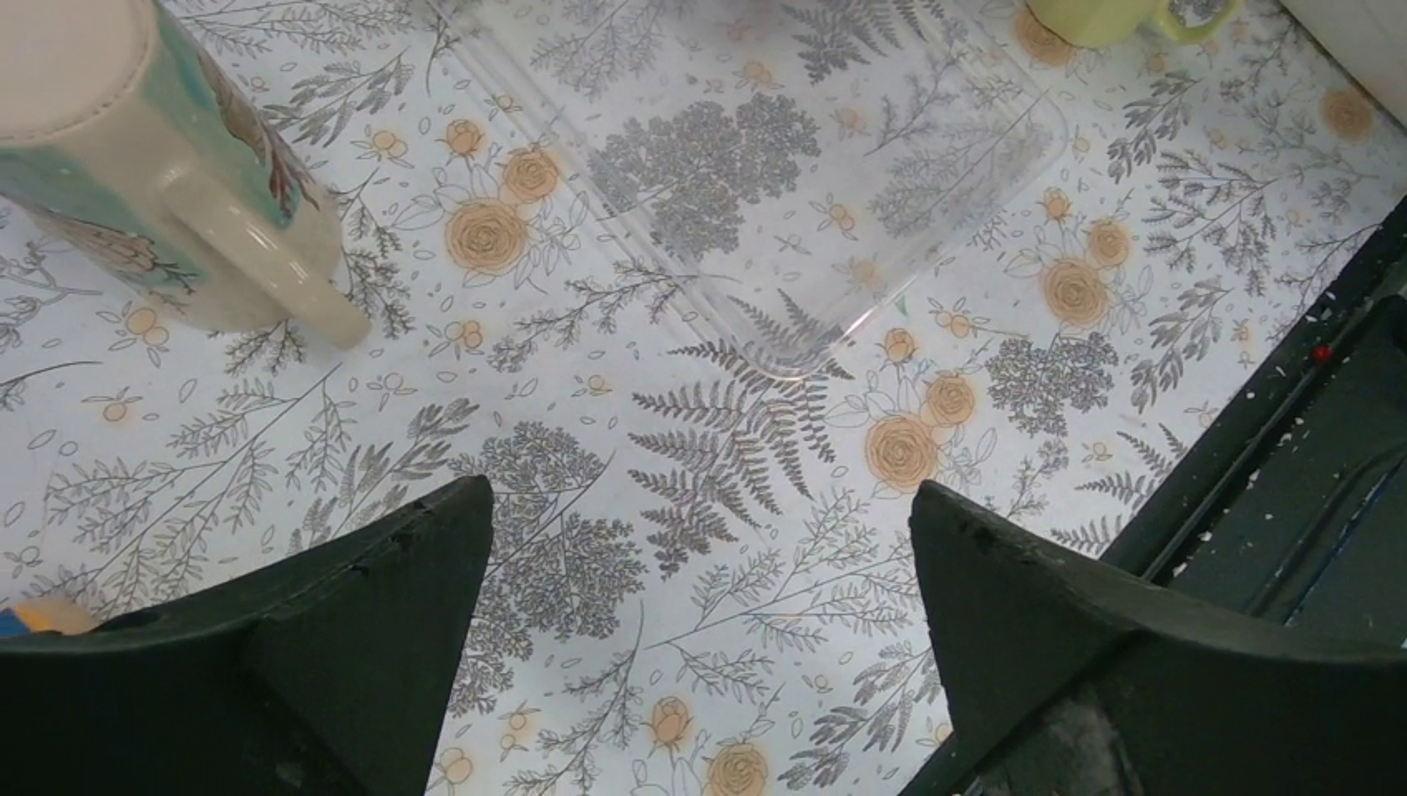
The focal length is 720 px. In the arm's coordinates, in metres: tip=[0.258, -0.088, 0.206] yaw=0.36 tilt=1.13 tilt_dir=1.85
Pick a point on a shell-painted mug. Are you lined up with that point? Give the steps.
Shell-painted mug: pixel (148, 169)
Going straight down, the gripper lands at: (637, 546)
Offset right in the picture ≈ -0.165 m
Offset up in the picture ≈ 0.108 m
Picture right, in the arm's axes = (cos(yaw), sin(yaw)) = (cos(0.36), sin(0.36)) = (0.936, 0.352)
Picture up, in the arm's axes = (-sin(yaw), cos(yaw)) = (-0.352, 0.936)
Move = offset right × picture right + offset up × picture up = -0.165 × (0.936, 0.352) + 0.108 × (-0.352, 0.936) = (-0.192, 0.043) m
Target = tip + move = (0.258, -0.088) + (-0.192, 0.043) = (0.066, -0.045) m
Distance to move = √((-0.192)² + 0.043²) = 0.197 m
Lined up (within 0.02 m)? 0.197 ≥ 0.02, so no
